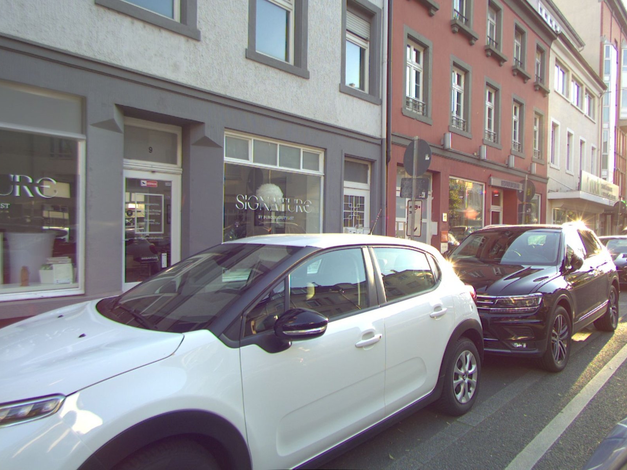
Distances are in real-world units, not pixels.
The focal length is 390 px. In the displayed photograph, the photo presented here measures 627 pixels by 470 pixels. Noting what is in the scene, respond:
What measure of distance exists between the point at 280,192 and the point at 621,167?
30.3m

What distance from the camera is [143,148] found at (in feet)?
20.4

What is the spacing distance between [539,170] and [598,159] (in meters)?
10.4

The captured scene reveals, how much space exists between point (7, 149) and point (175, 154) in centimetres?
466

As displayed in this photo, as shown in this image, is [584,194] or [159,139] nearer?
[159,139]

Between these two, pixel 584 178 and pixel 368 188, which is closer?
pixel 368 188

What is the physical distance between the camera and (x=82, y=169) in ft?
17.1

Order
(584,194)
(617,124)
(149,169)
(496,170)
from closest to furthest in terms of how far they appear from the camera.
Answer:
(149,169)
(496,170)
(584,194)
(617,124)

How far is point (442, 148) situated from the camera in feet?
36.3

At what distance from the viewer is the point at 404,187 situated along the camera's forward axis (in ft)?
21.6

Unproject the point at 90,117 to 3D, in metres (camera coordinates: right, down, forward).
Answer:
(-2.96, -1.50, 5.19)

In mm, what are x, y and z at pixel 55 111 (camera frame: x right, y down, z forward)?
(-3348, -1548, 5057)

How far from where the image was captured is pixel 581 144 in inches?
813

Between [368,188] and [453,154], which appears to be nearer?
[368,188]

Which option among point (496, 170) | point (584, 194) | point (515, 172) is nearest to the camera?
point (496, 170)

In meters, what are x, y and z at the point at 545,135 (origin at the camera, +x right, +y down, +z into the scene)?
(10.18, -4.18, 16.92)

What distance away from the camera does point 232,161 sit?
6.73m

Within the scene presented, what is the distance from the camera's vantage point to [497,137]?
1380 cm

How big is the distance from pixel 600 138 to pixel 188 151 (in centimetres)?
2638

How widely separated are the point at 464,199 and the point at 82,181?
18.5 meters

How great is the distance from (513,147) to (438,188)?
5.31m

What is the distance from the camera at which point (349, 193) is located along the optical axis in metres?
8.84

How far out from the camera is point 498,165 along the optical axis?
44.8 ft
